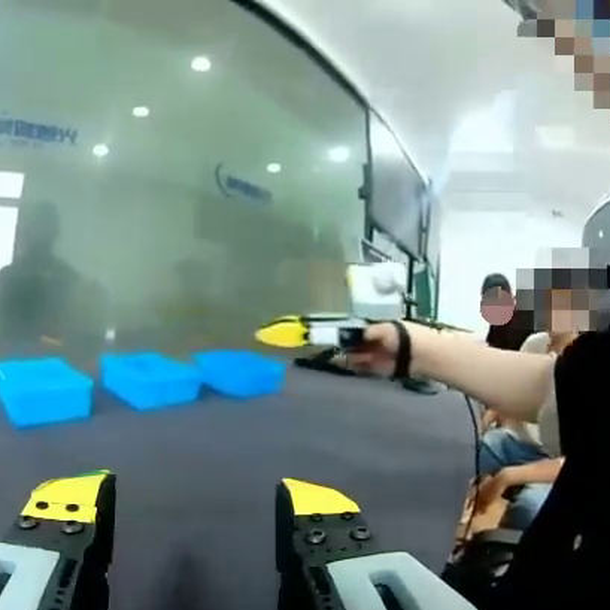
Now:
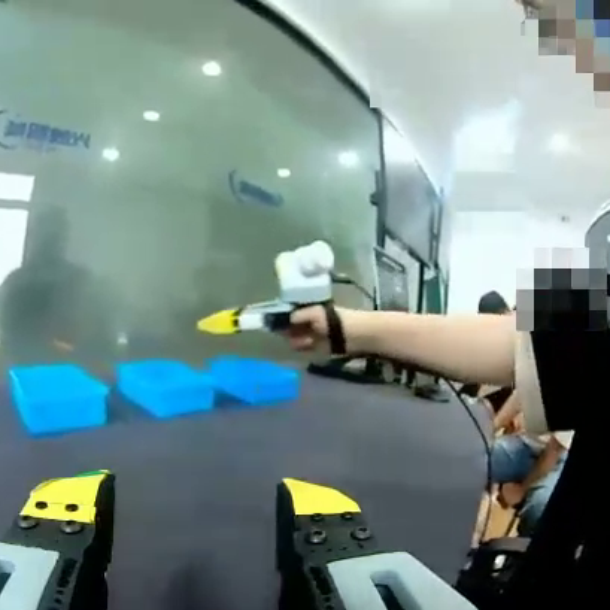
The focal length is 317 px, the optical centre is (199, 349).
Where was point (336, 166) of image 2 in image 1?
[326, 161]
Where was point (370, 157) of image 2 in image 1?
[359, 151]
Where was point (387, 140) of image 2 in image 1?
[374, 134]
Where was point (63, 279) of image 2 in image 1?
[51, 275]
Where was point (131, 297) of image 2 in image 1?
[119, 292]
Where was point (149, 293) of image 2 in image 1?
[137, 288]
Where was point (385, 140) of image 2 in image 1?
[372, 134]
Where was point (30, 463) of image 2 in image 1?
[16, 456]
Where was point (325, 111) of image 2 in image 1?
[316, 106]
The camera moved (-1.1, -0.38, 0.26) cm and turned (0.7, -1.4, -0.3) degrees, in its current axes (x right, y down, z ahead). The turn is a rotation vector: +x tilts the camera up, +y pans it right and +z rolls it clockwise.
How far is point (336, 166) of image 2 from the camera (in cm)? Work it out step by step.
Same point in image 1: (326, 161)
Lens distortion: too large to triangulate
Depth by eye ≈ 107.6 cm
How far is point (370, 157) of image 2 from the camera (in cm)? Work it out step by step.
Same point in image 1: (359, 151)
Lens distortion: too large to triangulate
Depth by eye ≈ 124.4 cm
